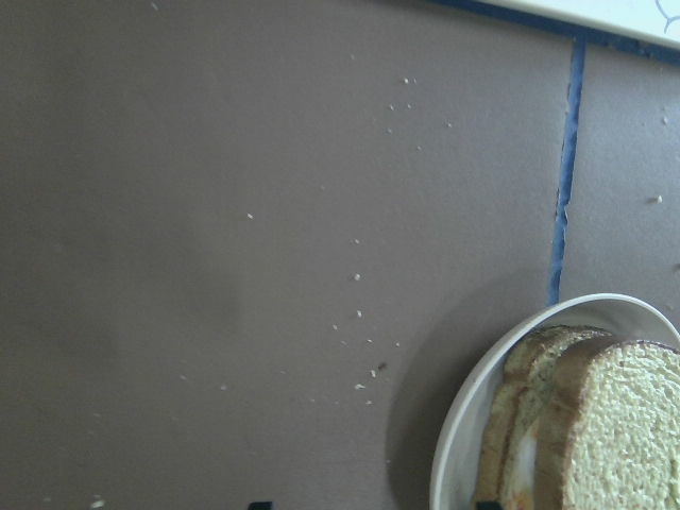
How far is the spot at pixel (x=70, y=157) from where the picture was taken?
195 millimetres
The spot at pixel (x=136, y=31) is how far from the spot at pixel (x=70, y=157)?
58 millimetres
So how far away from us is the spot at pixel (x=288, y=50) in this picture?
223 millimetres
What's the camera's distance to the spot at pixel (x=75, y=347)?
202 millimetres
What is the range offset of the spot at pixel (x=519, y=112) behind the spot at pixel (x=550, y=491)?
39 millimetres
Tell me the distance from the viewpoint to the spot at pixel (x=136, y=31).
200 millimetres
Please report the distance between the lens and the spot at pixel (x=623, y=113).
303 millimetres
